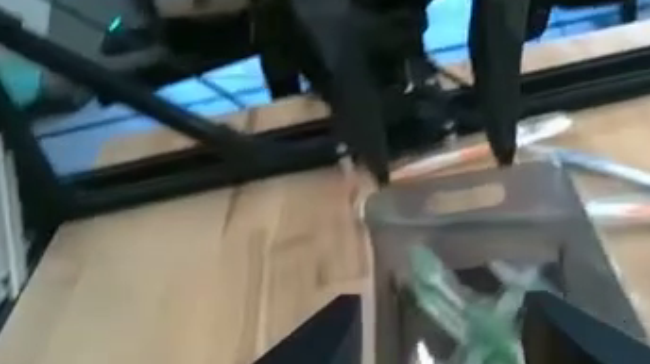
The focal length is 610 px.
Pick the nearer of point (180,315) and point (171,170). point (180,315)
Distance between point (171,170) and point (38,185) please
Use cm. 12.5 cm
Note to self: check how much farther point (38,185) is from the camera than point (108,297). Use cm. 9.6 cm
